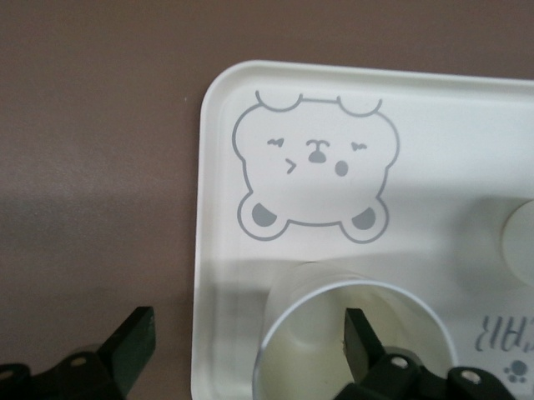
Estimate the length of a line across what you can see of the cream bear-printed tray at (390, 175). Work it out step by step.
Physical span ≈ 19.3 cm
Edges: (197, 230), (501, 230)
Span in pixels = 501 - 197 = 304 px
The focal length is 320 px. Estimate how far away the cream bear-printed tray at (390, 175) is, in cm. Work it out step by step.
Depth = focal length * physical span / span in pixels = 320 * 19.3 / 304 = 20.3 cm
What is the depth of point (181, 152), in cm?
19.5
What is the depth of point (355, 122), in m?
0.200
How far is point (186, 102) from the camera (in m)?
0.195
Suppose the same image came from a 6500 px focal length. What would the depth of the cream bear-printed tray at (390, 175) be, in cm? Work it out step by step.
Depth = focal length * physical span / span in pixels = 6500 * 19.3 / 304 = 412.7 cm
